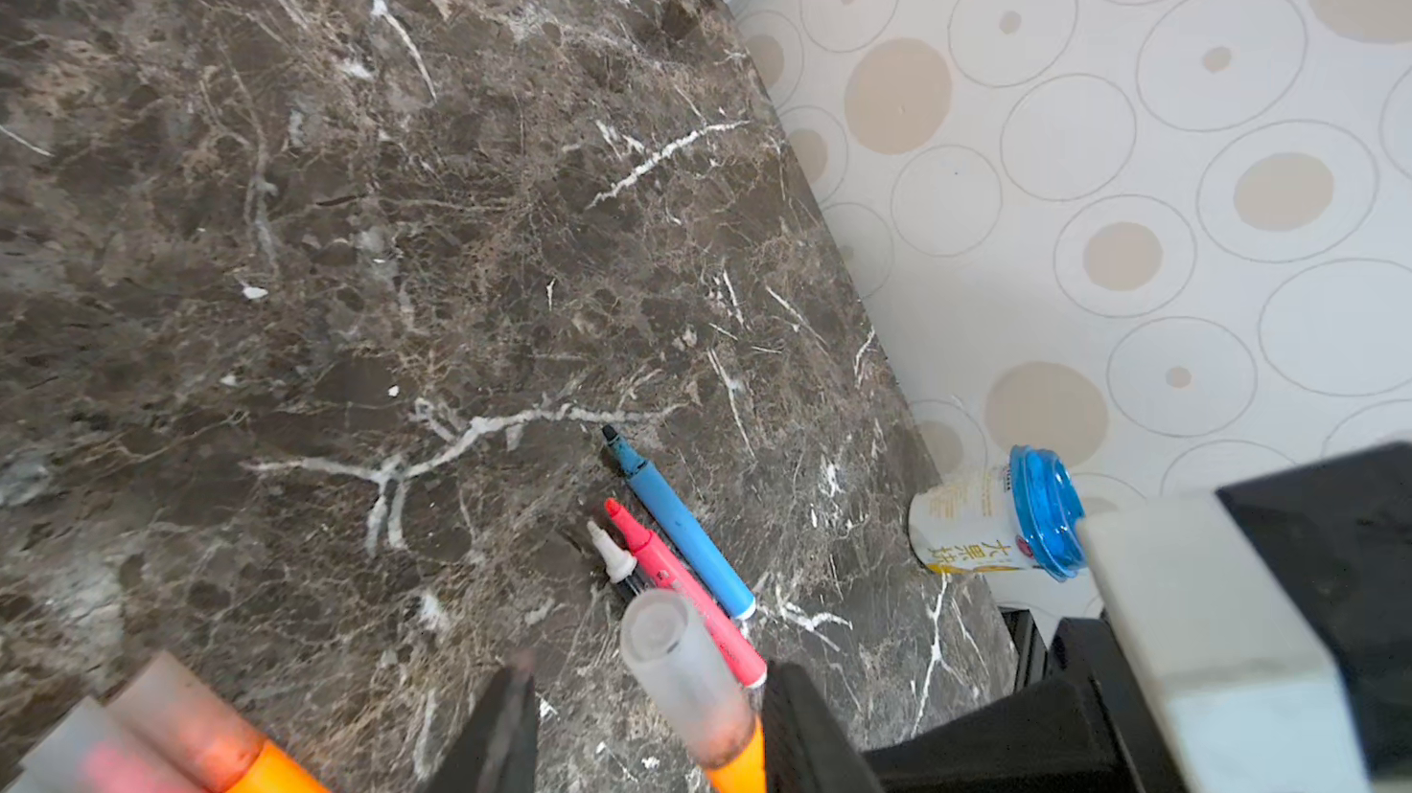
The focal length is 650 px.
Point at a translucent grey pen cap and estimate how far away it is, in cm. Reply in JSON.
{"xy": [667, 648], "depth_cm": 11.5}
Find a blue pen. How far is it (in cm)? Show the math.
Pixel: (654, 492)
Endpoints: (605, 427), (747, 616)
Size in pixels = √((747 - 605)² + (616 - 427)²) = 236 px
Real size ≈ 12.0 cm
Distance from the camera = focal length × real size / size in pixels = 650 × 12.0 / 236 = 33.1 cm
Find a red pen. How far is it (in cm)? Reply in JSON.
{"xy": [667, 572], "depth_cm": 30.2}
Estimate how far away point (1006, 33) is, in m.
0.596
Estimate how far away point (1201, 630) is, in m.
0.088
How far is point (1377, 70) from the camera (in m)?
0.472
